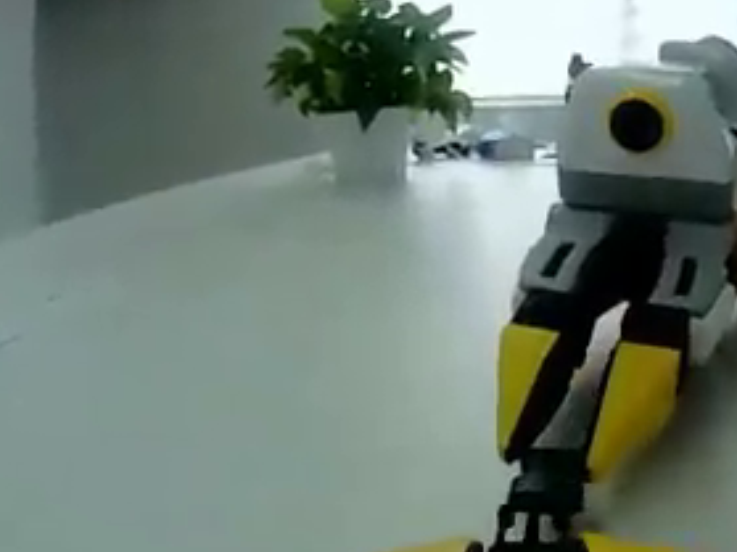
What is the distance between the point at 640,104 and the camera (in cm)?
18.7

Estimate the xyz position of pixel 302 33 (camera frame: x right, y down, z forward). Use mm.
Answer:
(-128, -404, 883)

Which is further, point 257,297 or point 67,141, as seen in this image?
point 67,141

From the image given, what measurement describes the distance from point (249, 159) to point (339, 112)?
1825 millimetres

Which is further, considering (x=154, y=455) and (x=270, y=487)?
(x=154, y=455)

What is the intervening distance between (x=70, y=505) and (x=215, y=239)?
456 mm

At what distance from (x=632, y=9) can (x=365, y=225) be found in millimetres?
1980

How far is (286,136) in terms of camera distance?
2539 millimetres

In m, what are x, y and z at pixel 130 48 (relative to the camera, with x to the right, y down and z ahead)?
(-1.401, -1.230, 2.769)

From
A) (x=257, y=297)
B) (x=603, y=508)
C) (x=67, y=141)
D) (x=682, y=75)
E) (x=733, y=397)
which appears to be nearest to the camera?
(x=603, y=508)

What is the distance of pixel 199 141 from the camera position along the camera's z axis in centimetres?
272.7

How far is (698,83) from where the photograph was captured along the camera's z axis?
17.5cm

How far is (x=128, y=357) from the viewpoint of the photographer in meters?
0.314

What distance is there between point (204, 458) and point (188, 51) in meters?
2.841

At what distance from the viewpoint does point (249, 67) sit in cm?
252.2

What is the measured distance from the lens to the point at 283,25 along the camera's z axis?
7.900ft

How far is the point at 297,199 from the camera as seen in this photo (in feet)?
2.740

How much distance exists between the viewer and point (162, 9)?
103.49 inches

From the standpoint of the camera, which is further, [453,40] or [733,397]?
[453,40]

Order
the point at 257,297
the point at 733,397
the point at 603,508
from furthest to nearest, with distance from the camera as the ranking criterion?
the point at 257,297, the point at 733,397, the point at 603,508

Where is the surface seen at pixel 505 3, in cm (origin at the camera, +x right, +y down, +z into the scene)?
(53.4, -117.1, 214.6)

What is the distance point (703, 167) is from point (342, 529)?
0.184 meters

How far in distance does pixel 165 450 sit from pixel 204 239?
43.0 centimetres
